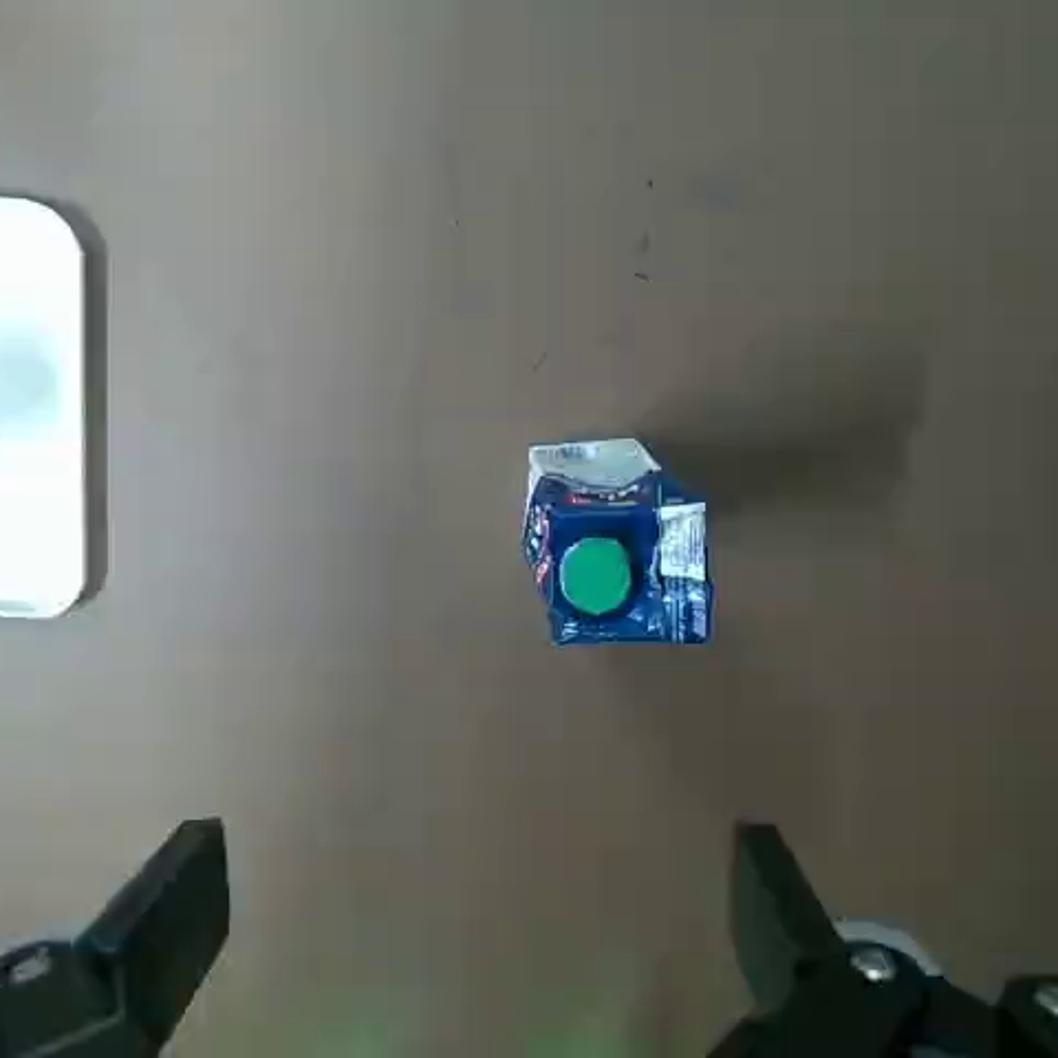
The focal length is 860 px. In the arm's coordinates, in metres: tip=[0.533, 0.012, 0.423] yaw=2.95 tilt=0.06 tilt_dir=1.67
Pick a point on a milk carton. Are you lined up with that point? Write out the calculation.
Milk carton: pixel (616, 571)
Spot straight below the gripper: (510, 506)
Gap right in the image ~ 0.049 m
Gap up in the image ~ -0.003 m
Image right, in the arm's axes = (cos(yaw), sin(yaw)) = (cos(2.95), sin(2.95)) = (-0.982, 0.190)
Image up, in the arm's axes = (-sin(yaw), cos(yaw)) = (-0.190, -0.982)
Move = gap right * image right + gap up * image up = 0.049 * (-0.982, 0.190) + (-0.003) * (-0.190, -0.982) = (-0.048, 0.012) m
Goal = tip + move = (0.533, 0.012) + (-0.048, 0.012) = (0.485, 0.024) m
Distance to move = sqrt((-0.048)**2 + 0.012**2) = 0.049 m
Lined up (within 0.02 m)? 0.049 >= 0.02, so no
